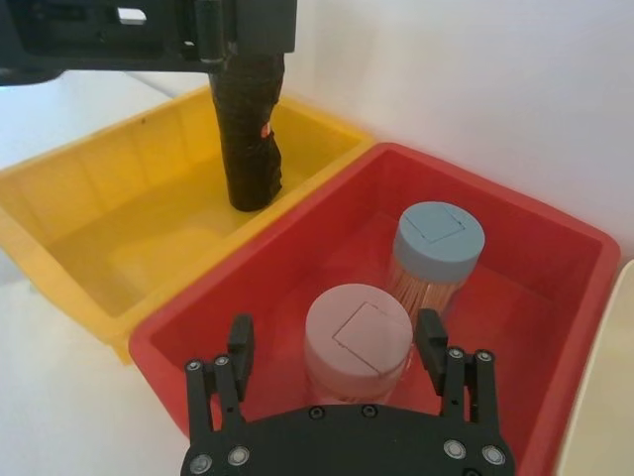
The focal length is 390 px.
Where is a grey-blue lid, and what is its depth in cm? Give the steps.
Pixel: (439, 242)
Edges: (397, 232), (480, 253)
Apparent span = √((480 - 397)² + (253 - 232)²) = 86 px
Real span ≈ 4.7 cm
Depth = focal length · real span / apparent span = 390 · 4.7 / 86 = 21.3 cm
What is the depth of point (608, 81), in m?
0.221
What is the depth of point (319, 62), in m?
0.336
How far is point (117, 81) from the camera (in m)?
0.528
